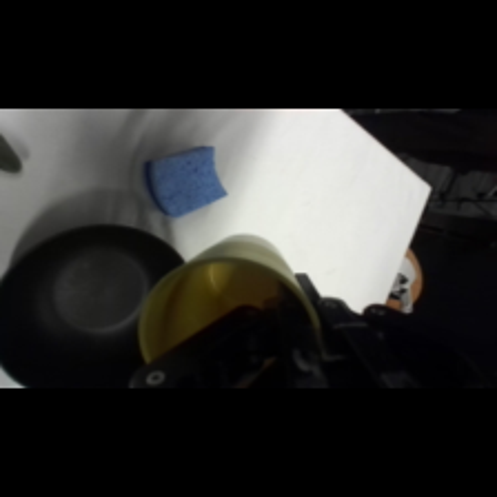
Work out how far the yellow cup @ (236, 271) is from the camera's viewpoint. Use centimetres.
18.5 cm.
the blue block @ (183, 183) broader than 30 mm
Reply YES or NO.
YES.
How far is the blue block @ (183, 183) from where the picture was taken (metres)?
0.276 m.
